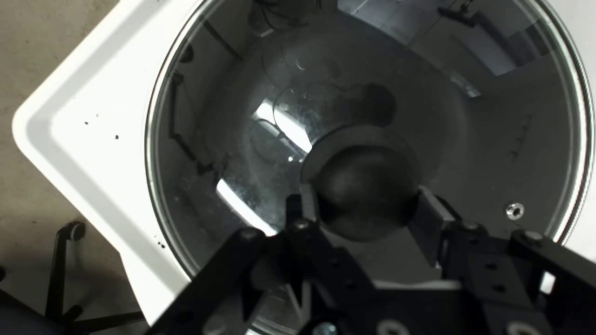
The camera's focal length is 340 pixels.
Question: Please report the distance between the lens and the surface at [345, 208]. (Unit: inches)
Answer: That's 6.1 inches.

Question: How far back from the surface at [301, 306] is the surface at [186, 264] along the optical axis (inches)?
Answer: Around 3.9 inches deeper.

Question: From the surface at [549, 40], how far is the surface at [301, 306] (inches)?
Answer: I'd say 7.5 inches.

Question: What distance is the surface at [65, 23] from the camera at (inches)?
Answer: It's 40.5 inches away.

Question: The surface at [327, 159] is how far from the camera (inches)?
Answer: I'd say 6.3 inches.

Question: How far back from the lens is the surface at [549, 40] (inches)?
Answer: The surface at [549, 40] sits about 7.3 inches away.

